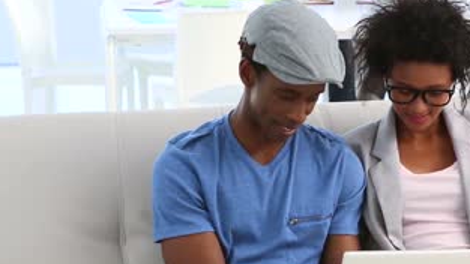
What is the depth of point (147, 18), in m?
4.12
